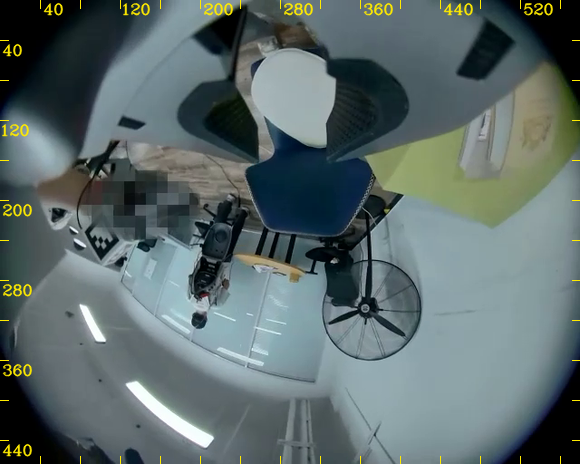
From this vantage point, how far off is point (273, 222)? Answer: 0.48 m
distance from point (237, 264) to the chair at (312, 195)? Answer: 2.36 m
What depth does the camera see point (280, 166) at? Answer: 0.51 m
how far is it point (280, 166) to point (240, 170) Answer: 1.05 m
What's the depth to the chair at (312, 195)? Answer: 0.45 m
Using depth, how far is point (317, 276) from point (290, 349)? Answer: 1.30 m
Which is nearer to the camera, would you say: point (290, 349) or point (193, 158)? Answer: point (193, 158)
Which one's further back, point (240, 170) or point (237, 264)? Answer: point (237, 264)
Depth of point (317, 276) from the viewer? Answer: 2.28 m
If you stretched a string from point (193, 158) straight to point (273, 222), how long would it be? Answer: 1.51 m
